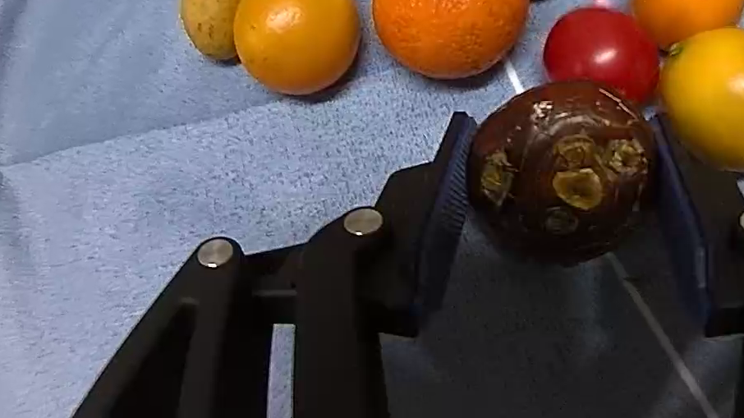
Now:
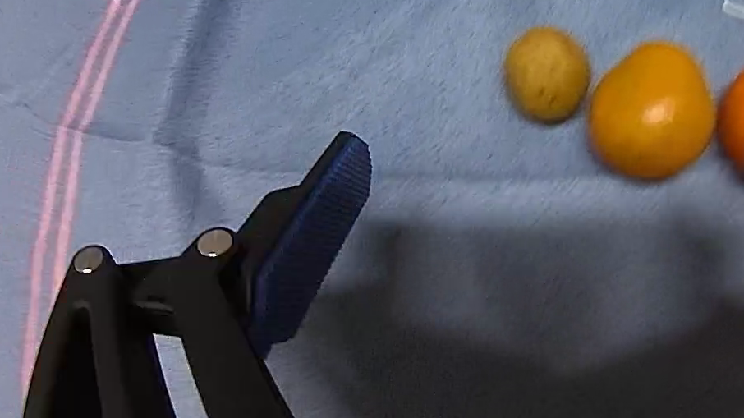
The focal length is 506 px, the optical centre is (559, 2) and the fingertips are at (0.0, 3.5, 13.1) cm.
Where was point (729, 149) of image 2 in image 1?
[381, 43]
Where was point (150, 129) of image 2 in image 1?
out of view
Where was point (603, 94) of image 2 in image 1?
[238, 14]
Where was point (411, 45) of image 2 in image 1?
[131, 21]
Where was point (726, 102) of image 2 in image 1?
out of view
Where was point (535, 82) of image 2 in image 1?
[192, 20]
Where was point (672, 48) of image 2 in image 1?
out of view
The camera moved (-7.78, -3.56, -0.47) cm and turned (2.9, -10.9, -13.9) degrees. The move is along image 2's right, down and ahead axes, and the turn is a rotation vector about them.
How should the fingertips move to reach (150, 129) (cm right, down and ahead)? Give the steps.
Match in image 1: out of view, so can't triangulate
Depth by eye ≈ 12.6 cm
Right of the camera ≈ -13.9 cm
Down from the camera ≈ 4.3 cm
Offset = (right, down, depth) - fingertips = (-13.9, 4.3, 12.6) - (0.0, 3.5, 13.1) = (-13.9, 0.8, -0.5) cm
Between the fingers? no
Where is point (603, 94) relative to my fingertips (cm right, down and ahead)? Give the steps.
Match in image 1: (238, 14)
Lens distortion: too large to triangulate
Depth by eye ≈ 14.1 cm
Right of the camera = (x - centre x) · depth / focal length = (603 - 559) · 14.1 / 506 = 1.2 cm
Down from the camera = (y - centre y) · depth / focal length = (94 - 2) · 14.1 / 506 = 2.6 cm
Offset = (right, down, depth) - fingertips = (1.2, 2.6, 14.1) - (0.0, 3.5, 13.1) = (1.2, -0.9, 1.0) cm
Between the fingers? maybe
